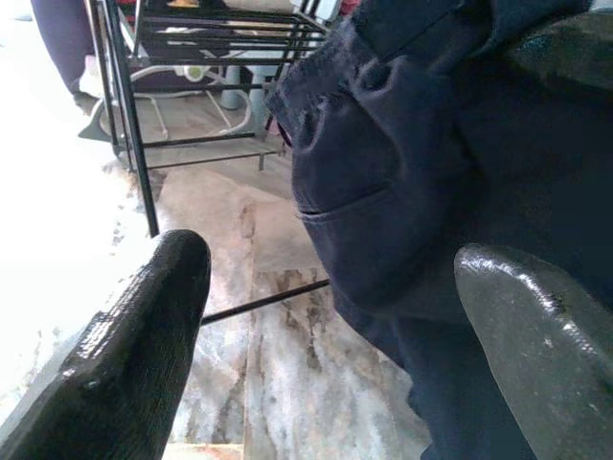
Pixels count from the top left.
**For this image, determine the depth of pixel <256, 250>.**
Approximately 103.0 cm

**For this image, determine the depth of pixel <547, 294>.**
Approximately 6.8 cm

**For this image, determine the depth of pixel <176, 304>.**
Approximately 7.5 cm

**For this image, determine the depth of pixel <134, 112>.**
Approximately 63.8 cm

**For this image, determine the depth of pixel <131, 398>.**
Approximately 6.0 cm

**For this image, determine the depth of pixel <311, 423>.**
Approximately 73.3 cm

